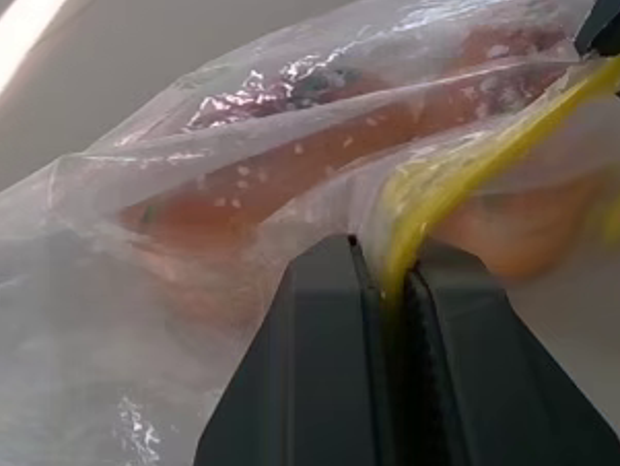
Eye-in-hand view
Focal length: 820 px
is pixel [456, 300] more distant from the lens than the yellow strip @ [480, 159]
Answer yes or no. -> No.
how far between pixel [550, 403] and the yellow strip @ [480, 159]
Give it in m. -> Approx. 0.043 meters.
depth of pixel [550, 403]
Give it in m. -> Approx. 0.067 meters.
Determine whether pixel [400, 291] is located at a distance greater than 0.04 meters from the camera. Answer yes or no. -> Yes.
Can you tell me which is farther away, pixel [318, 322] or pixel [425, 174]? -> Pixel [425, 174].
